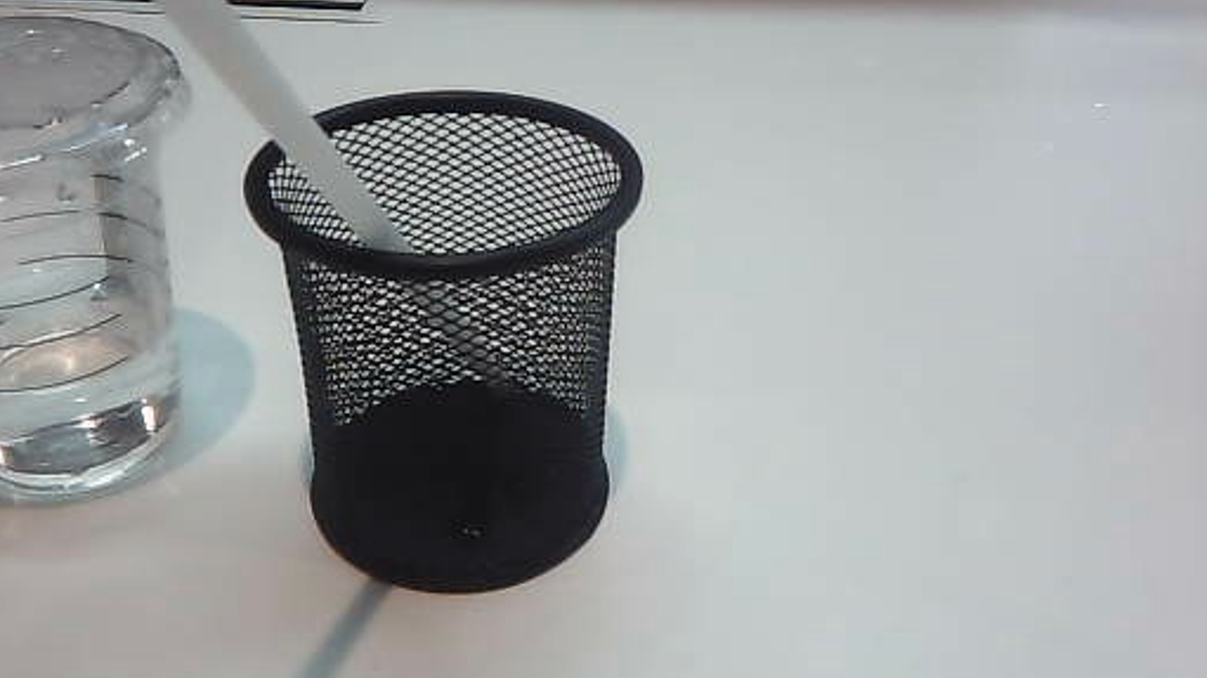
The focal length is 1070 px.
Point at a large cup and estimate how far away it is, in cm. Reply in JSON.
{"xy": [454, 353], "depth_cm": 23.3}
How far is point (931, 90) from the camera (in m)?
0.532
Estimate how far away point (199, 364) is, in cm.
34.8
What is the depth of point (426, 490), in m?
0.258
